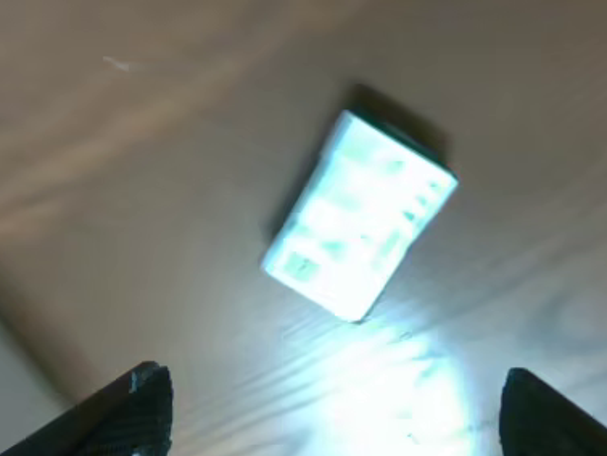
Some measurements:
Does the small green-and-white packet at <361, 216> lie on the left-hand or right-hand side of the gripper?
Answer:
right
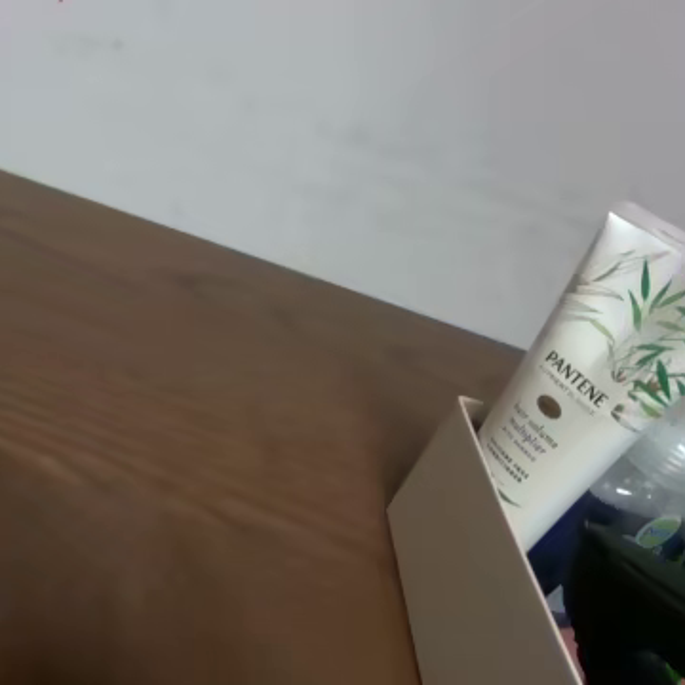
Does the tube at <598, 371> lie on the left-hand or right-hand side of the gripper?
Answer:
right
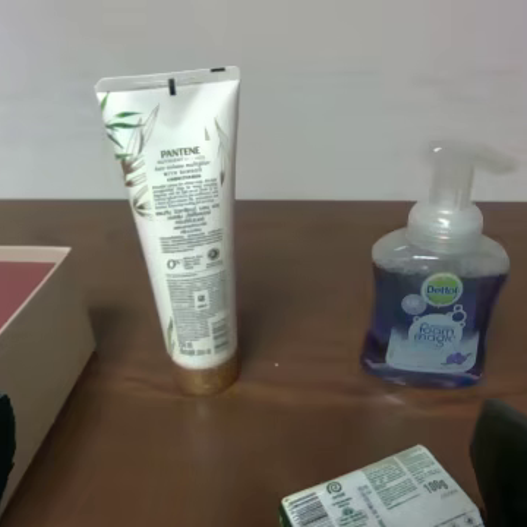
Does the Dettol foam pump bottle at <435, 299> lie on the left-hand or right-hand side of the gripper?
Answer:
right
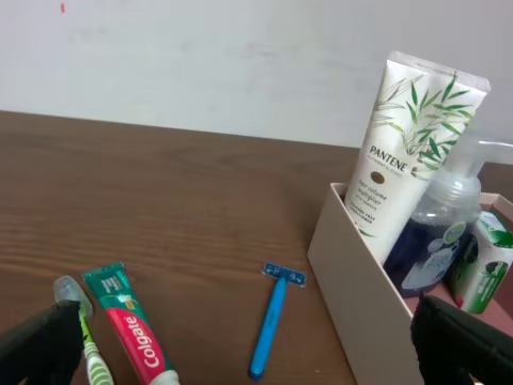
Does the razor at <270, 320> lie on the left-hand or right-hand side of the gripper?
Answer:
right
